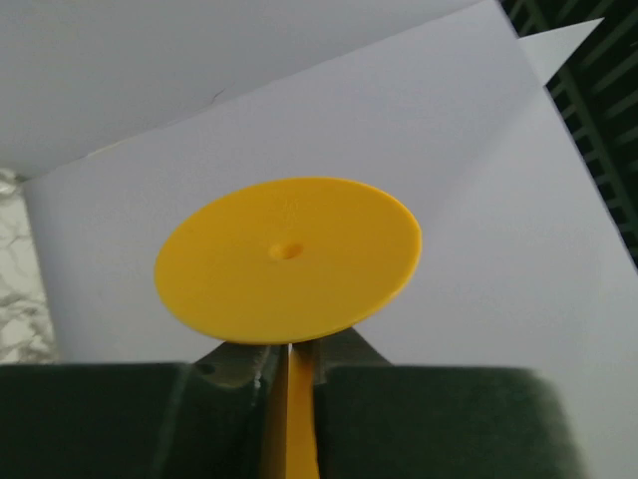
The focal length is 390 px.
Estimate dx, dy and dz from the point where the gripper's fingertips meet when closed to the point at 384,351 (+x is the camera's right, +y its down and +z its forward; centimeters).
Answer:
(10.7, 15.5, 48.4)

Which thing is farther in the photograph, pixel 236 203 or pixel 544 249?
pixel 544 249

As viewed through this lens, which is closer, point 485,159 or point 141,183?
point 485,159

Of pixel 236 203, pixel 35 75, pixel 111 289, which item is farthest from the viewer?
pixel 111 289

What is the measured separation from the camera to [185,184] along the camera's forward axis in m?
0.716

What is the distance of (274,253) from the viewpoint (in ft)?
0.360

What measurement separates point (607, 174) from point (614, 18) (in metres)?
0.786

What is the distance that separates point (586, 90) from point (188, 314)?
270.2 cm

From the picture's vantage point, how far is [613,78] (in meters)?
1.971

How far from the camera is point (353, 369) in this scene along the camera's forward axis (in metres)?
0.034

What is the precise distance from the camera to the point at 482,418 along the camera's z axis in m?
0.031

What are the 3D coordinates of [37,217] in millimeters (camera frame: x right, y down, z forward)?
(-536, -52, 727)

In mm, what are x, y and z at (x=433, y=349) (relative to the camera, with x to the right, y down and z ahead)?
(177, 168, 622)

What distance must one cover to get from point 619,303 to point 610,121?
1981 millimetres

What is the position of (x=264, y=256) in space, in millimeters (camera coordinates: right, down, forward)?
(-16, 3, 107)

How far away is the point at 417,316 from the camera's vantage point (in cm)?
63.1

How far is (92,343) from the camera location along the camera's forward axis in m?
0.698

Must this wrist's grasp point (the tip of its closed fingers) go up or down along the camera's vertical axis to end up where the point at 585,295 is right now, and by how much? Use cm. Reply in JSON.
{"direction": "down", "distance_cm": 6.0}

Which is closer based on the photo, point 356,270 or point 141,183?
point 356,270

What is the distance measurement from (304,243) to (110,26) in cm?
53.7

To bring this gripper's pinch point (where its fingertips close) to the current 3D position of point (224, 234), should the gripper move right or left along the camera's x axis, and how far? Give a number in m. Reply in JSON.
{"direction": "left", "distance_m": 0.022}

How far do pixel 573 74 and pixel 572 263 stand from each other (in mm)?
2159

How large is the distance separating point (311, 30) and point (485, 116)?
321mm

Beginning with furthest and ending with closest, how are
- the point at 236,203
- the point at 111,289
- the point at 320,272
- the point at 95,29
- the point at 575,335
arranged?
the point at 111,289 > the point at 575,335 > the point at 95,29 > the point at 236,203 > the point at 320,272

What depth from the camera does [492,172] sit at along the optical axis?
640 mm

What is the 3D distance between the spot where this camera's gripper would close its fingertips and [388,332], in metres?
0.515

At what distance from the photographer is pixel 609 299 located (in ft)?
1.936
